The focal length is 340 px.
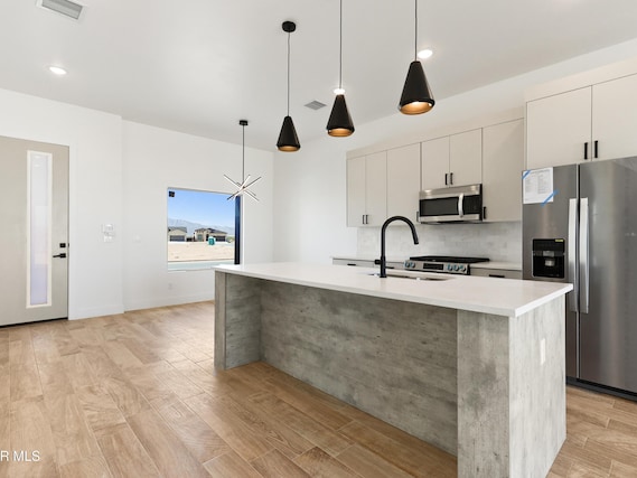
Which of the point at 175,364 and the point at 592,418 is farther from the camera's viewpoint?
the point at 175,364

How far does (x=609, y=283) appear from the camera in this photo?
2558mm

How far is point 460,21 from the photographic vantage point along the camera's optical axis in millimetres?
2836

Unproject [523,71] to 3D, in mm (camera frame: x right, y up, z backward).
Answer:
(2181, 1787, -3657)

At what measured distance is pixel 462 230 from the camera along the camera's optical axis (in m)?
4.20

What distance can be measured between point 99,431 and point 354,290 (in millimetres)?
1758

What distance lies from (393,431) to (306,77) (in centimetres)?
352

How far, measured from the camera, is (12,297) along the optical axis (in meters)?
4.40

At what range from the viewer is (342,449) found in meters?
1.88

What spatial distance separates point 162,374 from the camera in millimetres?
2934

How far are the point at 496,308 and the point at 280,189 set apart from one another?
6.23 meters

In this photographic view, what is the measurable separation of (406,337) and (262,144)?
5532mm

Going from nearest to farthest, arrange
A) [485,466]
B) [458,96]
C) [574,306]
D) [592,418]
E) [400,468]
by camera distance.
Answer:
[485,466] → [400,468] → [592,418] → [574,306] → [458,96]

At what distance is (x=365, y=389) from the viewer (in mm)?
2284

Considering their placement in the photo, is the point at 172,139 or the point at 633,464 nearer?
the point at 633,464

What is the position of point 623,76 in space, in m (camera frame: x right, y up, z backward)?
(2.28, 1.21, -2.56)

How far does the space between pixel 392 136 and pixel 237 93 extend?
223cm

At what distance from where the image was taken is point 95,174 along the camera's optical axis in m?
5.00

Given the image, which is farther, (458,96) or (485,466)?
(458,96)

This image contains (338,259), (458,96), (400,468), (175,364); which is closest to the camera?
(400,468)

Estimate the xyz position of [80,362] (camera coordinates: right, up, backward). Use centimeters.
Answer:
(-221, -114, -321)

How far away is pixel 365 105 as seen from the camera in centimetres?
470

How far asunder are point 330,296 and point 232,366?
1214 millimetres
